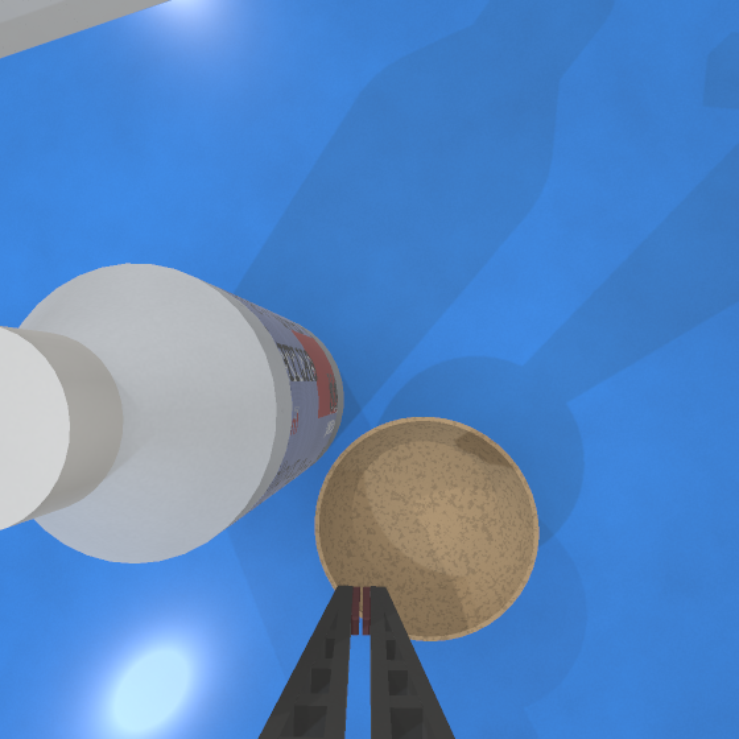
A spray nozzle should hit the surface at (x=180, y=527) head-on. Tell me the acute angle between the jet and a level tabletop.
about 37 deg
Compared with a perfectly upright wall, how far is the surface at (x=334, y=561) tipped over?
about 20 deg
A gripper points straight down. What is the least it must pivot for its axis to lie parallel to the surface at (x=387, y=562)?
about 90 deg
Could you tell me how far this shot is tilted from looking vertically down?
about 6 deg
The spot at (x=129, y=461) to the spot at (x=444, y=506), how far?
about 13 cm
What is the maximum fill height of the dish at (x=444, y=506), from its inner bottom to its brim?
about 2 cm
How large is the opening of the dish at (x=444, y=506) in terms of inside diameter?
about 7 cm
